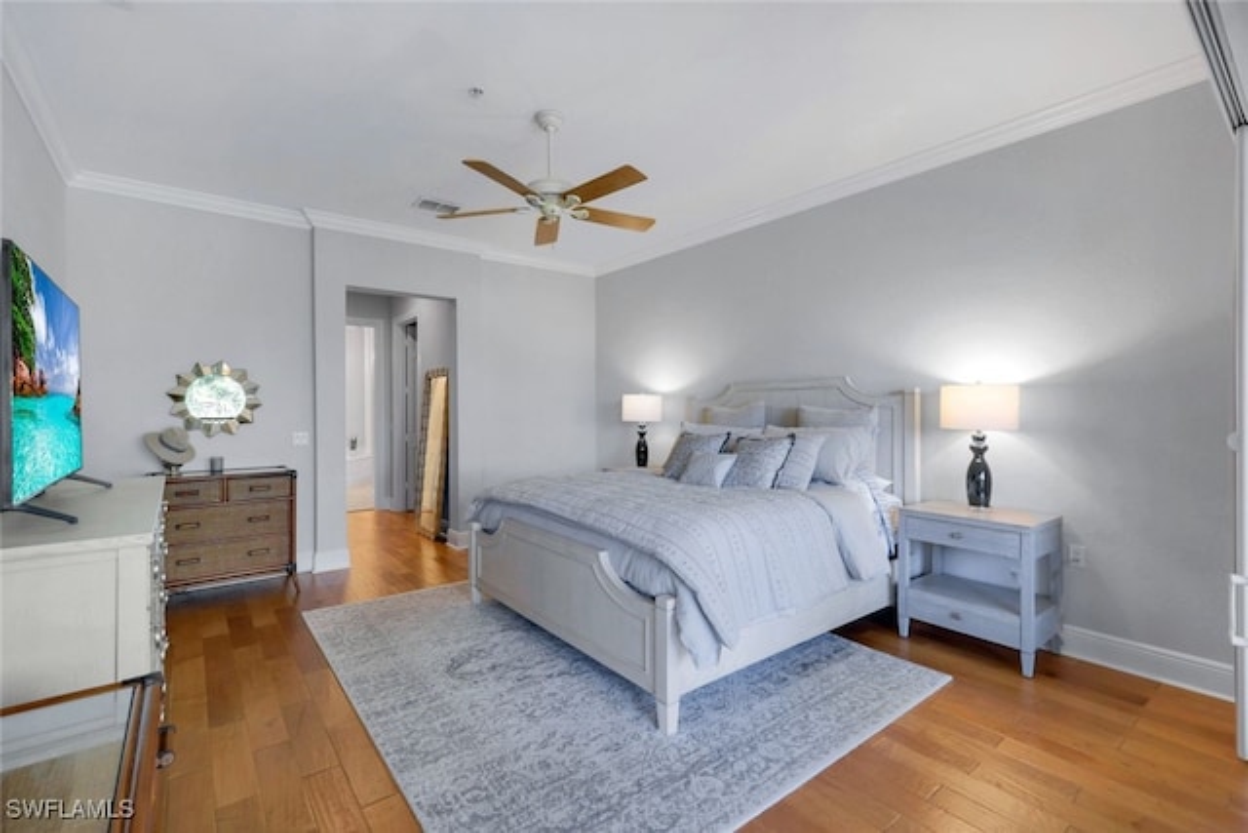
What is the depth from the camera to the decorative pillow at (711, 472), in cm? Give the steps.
Edges: (679, 480), (735, 455)
Physical span parallel to the image plane ≈ 37.7 cm
Span in the image = sqrt((735 - 679)^2 + (480 - 455)^2) = 61 px
Focal length ≈ 570 px
Depth = focal length * physical span / span in the image = 570 * 37.7 / 61 = 352.3 cm
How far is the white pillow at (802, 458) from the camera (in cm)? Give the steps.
Edges: (809, 432), (790, 490)
Physical span parallel to the image plane ≈ 35.4 cm
Span in the image = sqrt((809 - 790)^2 + (490 - 432)^2) = 61 px
Depth = focal length * physical span / span in the image = 570 * 35.4 / 61 = 330.8 cm
